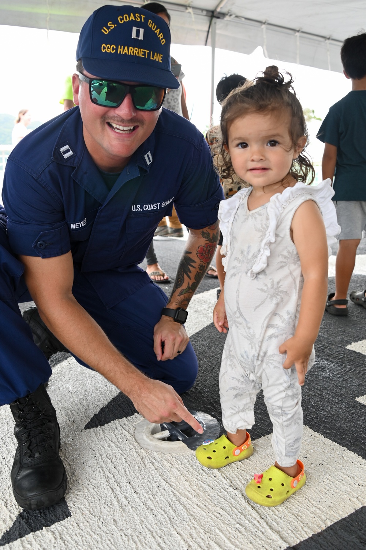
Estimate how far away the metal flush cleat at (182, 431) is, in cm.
116.9
